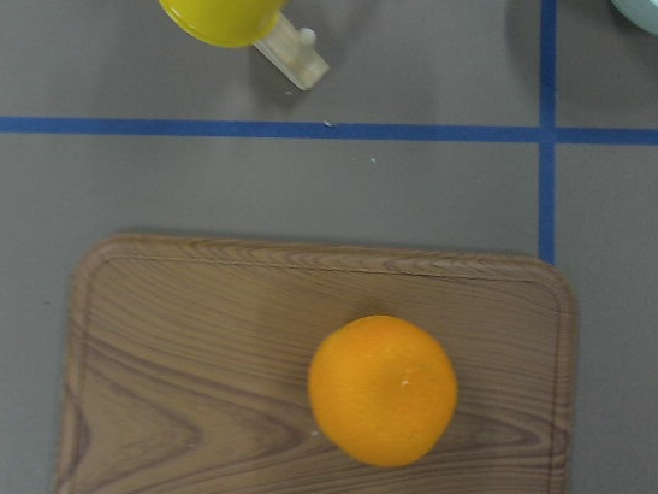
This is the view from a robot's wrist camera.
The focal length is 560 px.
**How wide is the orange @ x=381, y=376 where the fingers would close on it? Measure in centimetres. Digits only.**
7

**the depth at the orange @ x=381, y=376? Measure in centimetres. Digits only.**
27

